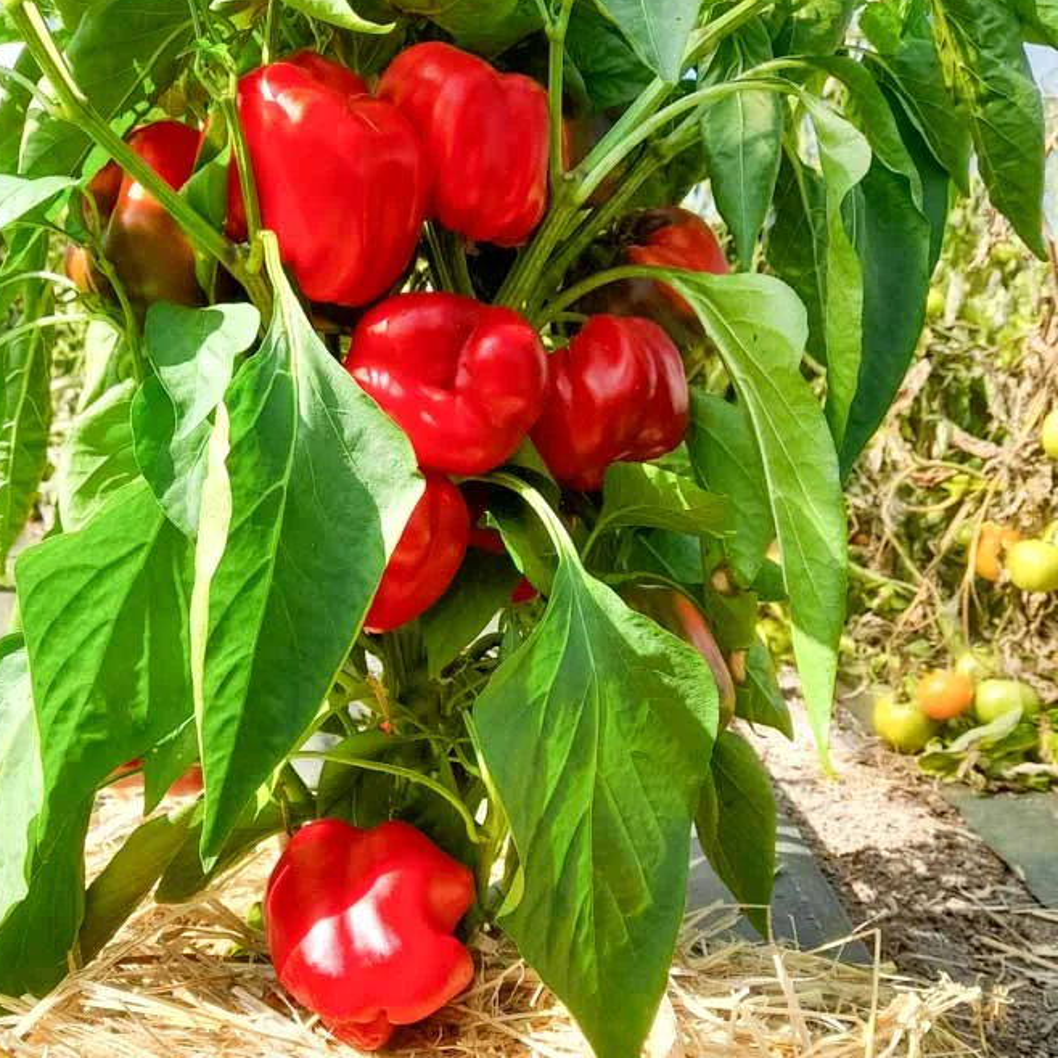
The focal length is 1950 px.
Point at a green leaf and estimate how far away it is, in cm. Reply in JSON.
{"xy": [288, 550], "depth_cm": 66.9}
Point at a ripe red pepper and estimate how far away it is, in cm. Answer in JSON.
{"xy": [330, 179], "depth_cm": 75.0}
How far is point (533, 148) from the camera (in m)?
0.779
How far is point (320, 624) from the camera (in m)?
0.664
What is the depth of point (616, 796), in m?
0.737
